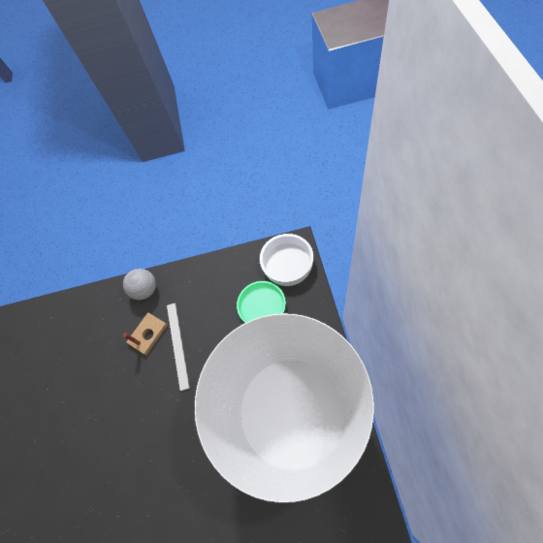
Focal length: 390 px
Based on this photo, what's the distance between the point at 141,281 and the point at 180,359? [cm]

approx. 17.9 cm

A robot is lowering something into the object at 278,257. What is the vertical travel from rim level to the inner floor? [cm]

approx. 2.8 cm

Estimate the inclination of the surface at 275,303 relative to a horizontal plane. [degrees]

approx. 0°

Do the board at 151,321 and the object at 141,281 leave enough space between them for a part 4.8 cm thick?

no

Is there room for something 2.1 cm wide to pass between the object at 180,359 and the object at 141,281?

yes

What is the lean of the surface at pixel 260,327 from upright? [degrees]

approx. 4°

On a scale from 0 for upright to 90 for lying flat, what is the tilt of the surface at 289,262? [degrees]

approx. 90°

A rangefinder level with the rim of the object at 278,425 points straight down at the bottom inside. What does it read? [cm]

approx. 19.1 cm

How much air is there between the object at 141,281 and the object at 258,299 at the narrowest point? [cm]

approx. 18.2 cm

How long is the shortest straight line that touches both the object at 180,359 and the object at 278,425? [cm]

approx. 10.3 cm

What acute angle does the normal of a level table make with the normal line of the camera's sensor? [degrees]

approx. 26°

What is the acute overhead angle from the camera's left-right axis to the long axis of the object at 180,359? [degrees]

approx. 75°

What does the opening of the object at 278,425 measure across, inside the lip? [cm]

approx. 24.9 cm

